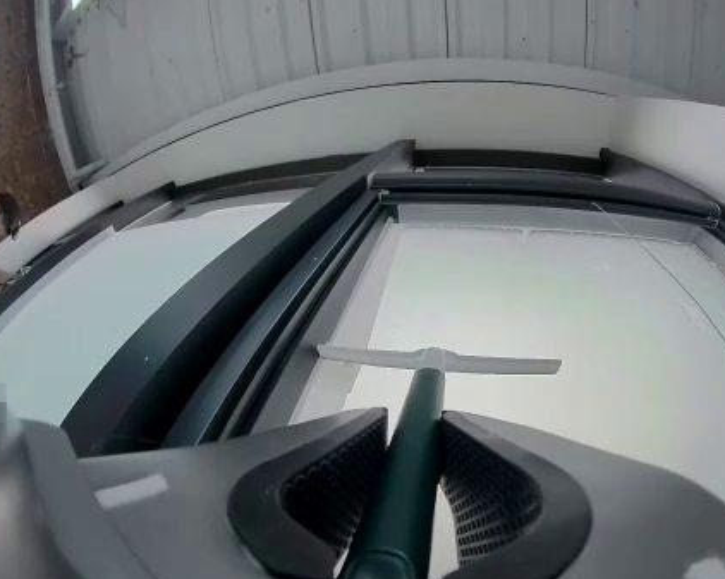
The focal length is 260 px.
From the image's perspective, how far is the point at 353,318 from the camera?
1.071ft

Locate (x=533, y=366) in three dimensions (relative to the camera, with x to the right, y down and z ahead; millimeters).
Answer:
(116, 55, 150)

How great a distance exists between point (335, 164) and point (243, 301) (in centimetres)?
114.8

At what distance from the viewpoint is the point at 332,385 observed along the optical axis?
0.254 meters

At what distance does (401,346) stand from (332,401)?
93mm

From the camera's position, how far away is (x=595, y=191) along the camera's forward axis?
339mm

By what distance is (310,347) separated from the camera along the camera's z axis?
0.259 m

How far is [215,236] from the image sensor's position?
0.669 metres

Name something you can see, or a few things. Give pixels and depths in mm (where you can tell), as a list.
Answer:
- squeegee [425, 373]: 147 mm
- window glass [626, 359]

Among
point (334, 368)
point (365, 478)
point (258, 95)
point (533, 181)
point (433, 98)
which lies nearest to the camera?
point (365, 478)

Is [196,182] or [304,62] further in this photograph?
[196,182]

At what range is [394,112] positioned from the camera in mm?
1018

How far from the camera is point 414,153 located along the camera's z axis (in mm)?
1060

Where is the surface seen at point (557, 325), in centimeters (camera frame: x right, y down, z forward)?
(22.9, 4.4, 25.2)

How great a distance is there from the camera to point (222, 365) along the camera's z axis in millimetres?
191

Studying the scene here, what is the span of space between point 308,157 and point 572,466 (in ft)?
4.752

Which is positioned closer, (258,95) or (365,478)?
(365,478)

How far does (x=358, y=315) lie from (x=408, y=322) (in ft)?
0.212
